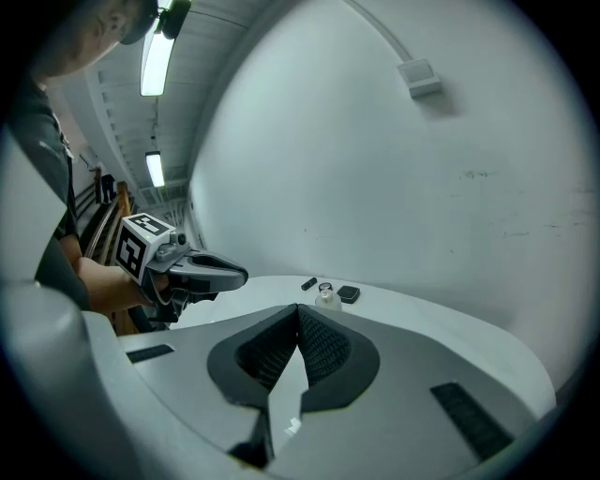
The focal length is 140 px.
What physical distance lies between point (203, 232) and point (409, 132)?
3065mm

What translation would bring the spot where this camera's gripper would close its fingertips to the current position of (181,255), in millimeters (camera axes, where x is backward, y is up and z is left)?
(-76, 27, 178)

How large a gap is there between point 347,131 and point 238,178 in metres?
0.788

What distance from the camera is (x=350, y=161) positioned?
39.8cm

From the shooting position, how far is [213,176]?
125.1 centimetres

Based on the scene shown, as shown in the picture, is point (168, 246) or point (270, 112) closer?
point (168, 246)

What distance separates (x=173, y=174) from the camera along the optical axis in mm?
2256

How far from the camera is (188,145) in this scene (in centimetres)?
168.6

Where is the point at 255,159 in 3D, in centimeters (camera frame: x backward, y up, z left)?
(-71.3, 44.1, 25.0)

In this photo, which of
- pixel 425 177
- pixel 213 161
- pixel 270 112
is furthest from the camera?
pixel 213 161

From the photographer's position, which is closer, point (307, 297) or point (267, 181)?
point (307, 297)

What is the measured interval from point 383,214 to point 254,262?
3.227ft

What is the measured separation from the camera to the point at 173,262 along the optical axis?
15.6cm

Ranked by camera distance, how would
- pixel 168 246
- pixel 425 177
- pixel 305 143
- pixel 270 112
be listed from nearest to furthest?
pixel 168 246 → pixel 425 177 → pixel 305 143 → pixel 270 112

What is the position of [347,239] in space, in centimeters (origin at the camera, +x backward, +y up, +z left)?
(-49.2, -0.3, -16.8)

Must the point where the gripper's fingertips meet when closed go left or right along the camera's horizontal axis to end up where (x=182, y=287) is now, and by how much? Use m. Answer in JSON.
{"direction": "left", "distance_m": 0.154}

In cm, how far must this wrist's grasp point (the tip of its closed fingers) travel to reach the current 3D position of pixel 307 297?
43.3

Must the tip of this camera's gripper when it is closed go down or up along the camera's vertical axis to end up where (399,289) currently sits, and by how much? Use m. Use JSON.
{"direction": "down", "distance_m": 0.114}

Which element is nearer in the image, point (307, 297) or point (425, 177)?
point (425, 177)

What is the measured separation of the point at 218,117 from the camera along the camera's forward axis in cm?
89.4

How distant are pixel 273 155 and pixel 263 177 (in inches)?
5.36

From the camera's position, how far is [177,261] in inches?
6.56

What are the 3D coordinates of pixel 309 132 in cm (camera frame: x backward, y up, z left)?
(-45.1, 39.2, -3.5)

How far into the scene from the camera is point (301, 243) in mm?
661

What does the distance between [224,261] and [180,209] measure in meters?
5.018

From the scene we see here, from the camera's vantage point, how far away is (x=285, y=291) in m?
0.587

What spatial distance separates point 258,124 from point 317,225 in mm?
625
